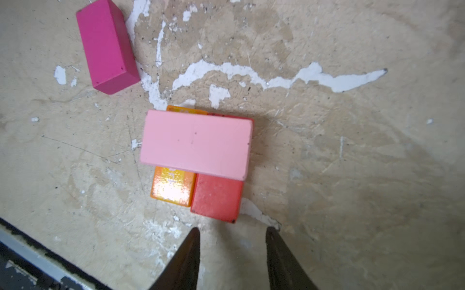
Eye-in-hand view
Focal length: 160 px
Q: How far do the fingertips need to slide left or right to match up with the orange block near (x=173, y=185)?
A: Left 3.6 centimeters.
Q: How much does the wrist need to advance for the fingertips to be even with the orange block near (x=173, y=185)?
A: 2.0 centimeters.
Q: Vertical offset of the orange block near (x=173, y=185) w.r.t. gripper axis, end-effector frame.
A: Up 1.9 centimeters.
